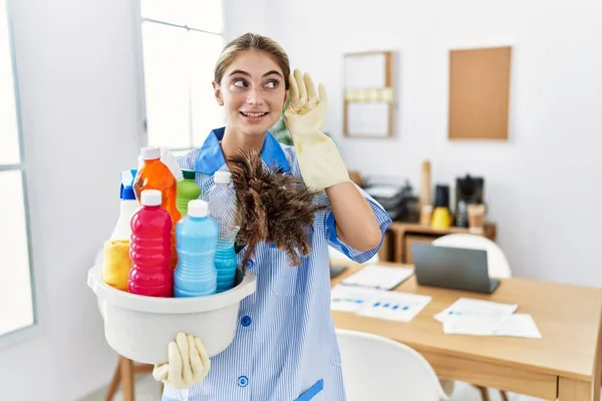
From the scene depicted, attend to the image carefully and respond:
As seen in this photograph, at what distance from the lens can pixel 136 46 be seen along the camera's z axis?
108 inches

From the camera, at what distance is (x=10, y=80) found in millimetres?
2205

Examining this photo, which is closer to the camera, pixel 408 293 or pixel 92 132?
pixel 408 293

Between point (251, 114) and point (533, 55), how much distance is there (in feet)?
8.44

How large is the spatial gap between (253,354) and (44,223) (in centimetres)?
168

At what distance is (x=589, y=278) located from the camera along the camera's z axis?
3066 mm

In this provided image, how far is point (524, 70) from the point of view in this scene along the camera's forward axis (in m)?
3.10

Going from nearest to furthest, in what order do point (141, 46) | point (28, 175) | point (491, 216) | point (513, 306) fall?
point (513, 306) < point (28, 175) < point (141, 46) < point (491, 216)

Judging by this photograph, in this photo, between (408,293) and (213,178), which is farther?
(408,293)

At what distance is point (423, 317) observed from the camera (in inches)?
68.4

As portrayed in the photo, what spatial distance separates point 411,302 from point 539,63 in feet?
6.13

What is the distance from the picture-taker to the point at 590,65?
115 inches

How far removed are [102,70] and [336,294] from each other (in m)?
1.53

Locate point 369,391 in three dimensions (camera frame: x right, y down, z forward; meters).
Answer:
(0.19, 0.52, 1.51)

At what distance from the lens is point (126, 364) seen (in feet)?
7.29

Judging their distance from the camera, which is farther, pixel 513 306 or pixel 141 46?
pixel 141 46

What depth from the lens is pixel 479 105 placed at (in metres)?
3.22

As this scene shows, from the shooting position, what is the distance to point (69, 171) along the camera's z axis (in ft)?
8.04

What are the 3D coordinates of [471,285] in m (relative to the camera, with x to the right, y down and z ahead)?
(0.60, 0.30, 1.95)

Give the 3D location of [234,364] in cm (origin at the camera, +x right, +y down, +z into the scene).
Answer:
(-12, 30, 102)

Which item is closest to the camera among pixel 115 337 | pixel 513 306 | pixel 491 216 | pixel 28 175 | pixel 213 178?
pixel 115 337

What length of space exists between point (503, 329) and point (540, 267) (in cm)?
177

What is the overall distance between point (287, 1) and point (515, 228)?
2074 mm
